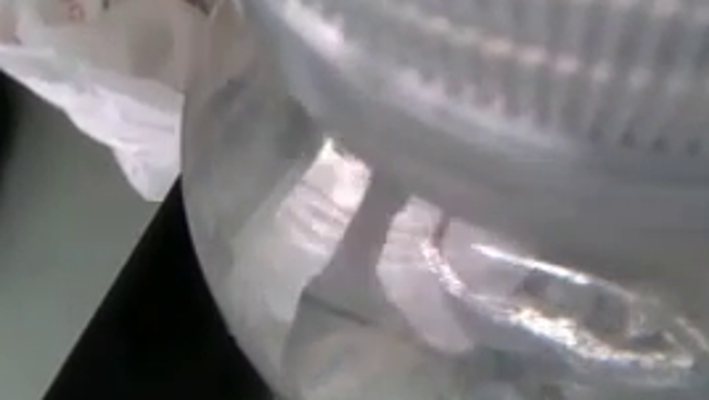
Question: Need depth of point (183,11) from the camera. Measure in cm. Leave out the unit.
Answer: 52.7

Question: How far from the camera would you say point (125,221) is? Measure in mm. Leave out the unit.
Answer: 1666

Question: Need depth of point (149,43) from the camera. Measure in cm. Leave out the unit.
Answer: 53.3

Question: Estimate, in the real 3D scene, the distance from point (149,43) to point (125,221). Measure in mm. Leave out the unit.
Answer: 1179

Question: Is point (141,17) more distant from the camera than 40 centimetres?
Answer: yep

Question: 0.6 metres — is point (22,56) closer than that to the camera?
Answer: yep

